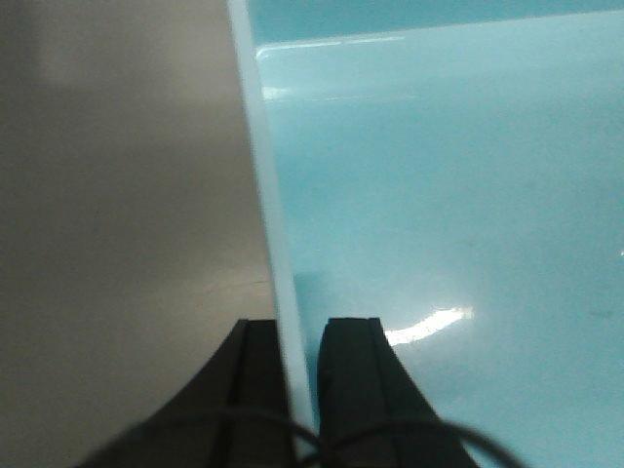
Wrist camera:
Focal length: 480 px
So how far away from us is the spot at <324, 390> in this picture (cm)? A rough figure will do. 8 cm.
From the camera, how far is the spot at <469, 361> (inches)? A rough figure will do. 6 in.
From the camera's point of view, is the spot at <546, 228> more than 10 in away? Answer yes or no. No.
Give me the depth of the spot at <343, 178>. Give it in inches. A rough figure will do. 7 in.
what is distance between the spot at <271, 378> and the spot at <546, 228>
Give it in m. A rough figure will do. 0.15 m.
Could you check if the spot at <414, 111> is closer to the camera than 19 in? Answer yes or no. Yes.
